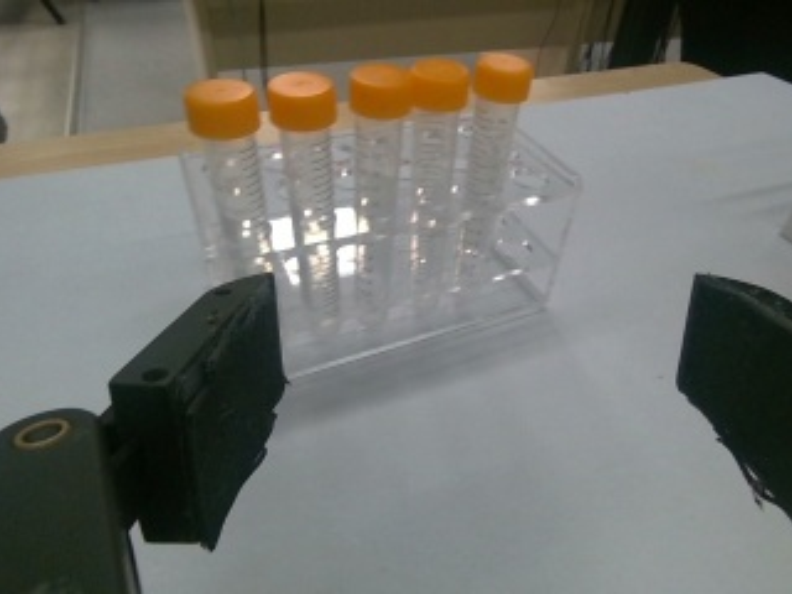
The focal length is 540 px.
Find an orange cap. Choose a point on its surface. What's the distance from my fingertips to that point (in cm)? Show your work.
Where the fingertips would meet: pixel (472, 306), depth ≈ 11.2 cm
Orange cap: pixel (219, 97), depth ≈ 15.3 cm
Forward = object depth − fingertip depth = 15.3 − 11.2 = 4.1 cm
Right of the fingertips ≈ -6.9 cm
Down from the fingertips ≈ -5.9 cm
Total distance = √(forward² + right² + down²) = √(4.1² + (-6.9)² + (-5.9)²) = 10.0 cm
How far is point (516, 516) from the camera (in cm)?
19.2
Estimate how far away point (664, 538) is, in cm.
18.9
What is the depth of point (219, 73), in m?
1.421
